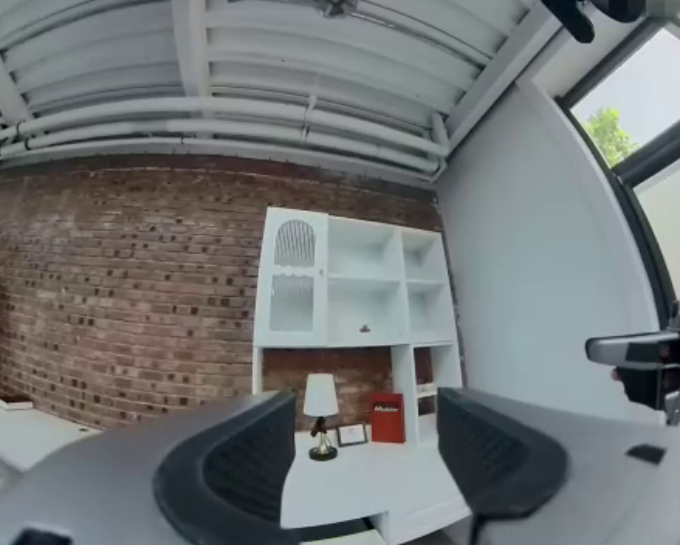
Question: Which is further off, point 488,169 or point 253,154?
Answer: point 253,154

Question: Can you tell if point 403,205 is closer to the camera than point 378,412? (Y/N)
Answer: N.

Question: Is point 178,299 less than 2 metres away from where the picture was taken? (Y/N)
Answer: Y.

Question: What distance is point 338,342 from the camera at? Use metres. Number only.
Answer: 1.01

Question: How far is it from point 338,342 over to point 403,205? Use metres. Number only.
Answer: 1.29

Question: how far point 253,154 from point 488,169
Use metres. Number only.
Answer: 1.72

